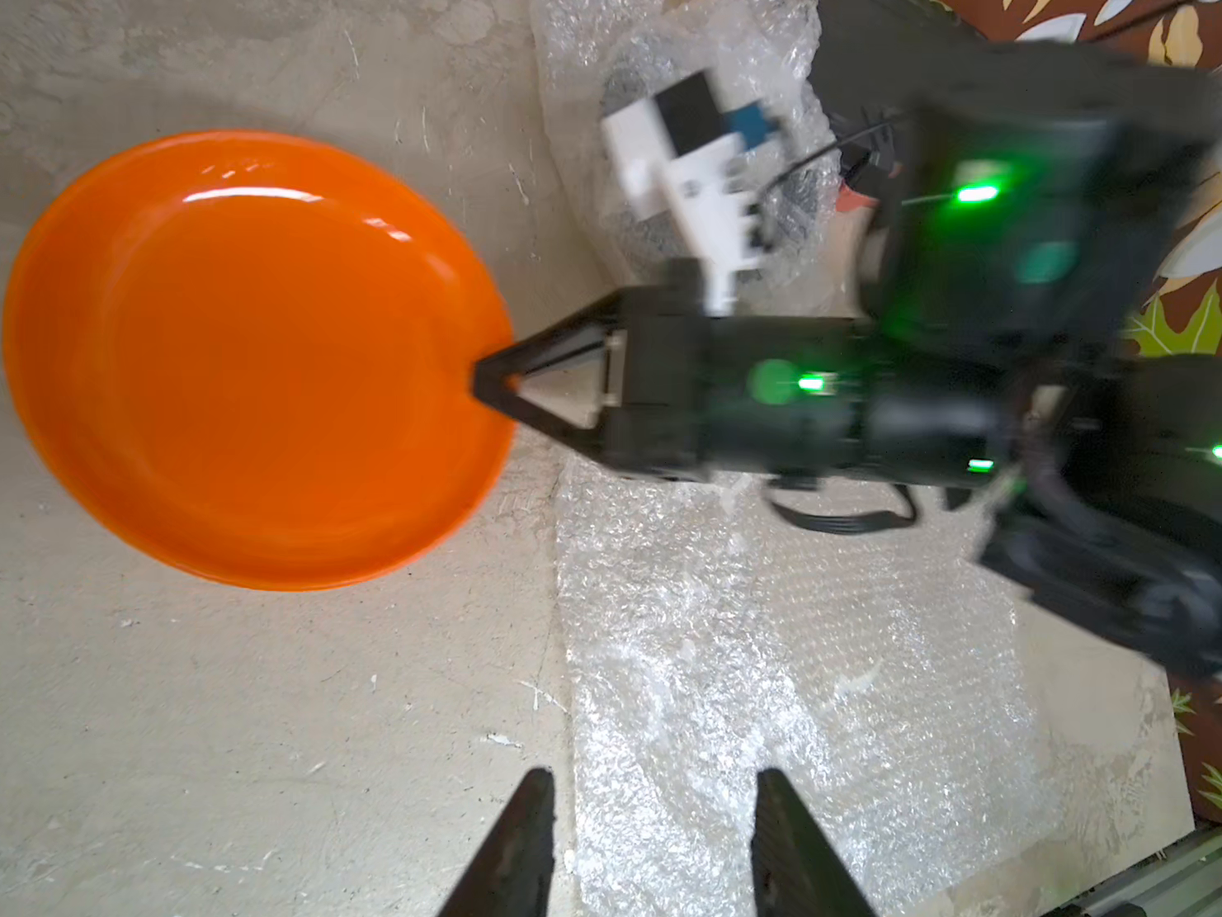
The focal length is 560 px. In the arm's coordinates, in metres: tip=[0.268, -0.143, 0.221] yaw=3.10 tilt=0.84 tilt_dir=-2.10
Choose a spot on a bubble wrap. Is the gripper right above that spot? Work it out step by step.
Bubble wrap: at (765, 645)
Spot straight below the gripper: (462, 695)
Error right in the picture ≈ 0.186 m
Error up in the picture ≈ 0.021 m
Picture right, in the arm's axes = (cos(yaw), sin(yaw)) = (cos(3.10), sin(3.10)) = (-0.999, 0.042)
Picture up, in the arm's axes = (-sin(yaw), cos(yaw)) = (-0.042, -0.999)
Move = error right · picture right + error up · picture up = 0.186 · (-0.999, 0.042) + 0.021 · (-0.042, -0.999) = (-0.187, -0.013) m
Goal = tip + move = (0.268, -0.143) + (-0.187, -0.013) = (0.081, -0.156) m
Distance to move = √((-0.187)² + (-0.013)²) = 0.187 m
Lined up (within 0.02 m)? 0.187 ≥ 0.02, so no
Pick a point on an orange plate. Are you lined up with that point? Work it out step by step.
Orange plate: at (253, 314)
Spot straight below the gripper: (462, 695)
Error right in the picture ≈ -0.105 m
Error up in the picture ≈ 0.158 m
Picture right, in the arm's axes = (cos(yaw), sin(yaw)) = (cos(3.10), sin(3.10)) = (-0.999, 0.042)
Picture up, in the arm's axes = (-sin(yaw), cos(yaw)) = (-0.042, -0.999)
Move = error right · picture right + error up · picture up = -0.105 · (-0.999, 0.042) + 0.158 · (-0.042, -0.999) = (0.098, -0.162) m
Goal = tip + move = (0.268, -0.143) + (0.098, -0.162) = (0.366, -0.305) m
Distance to move = √(0.098² + (-0.162)²) = 0.189 m
Lined up (within 0.02 m)? 0.189 ≥ 0.02, so no
